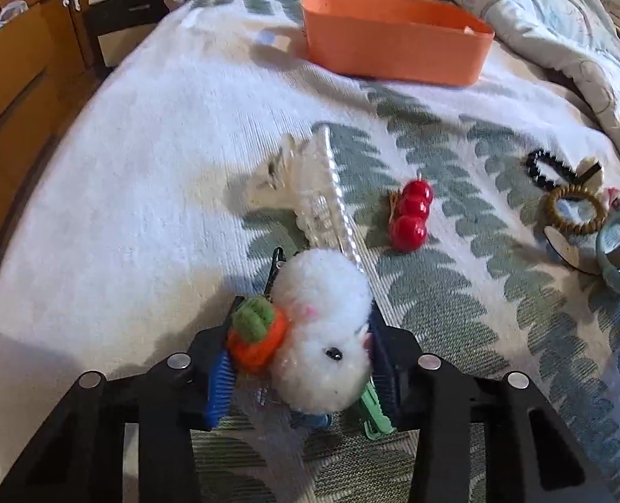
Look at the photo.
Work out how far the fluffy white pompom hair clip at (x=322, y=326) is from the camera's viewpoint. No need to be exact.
4 inches
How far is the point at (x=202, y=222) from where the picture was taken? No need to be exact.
6 inches
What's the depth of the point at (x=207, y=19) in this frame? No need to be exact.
14 inches
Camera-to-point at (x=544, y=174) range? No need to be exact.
8 inches
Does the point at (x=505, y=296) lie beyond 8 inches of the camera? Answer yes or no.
No
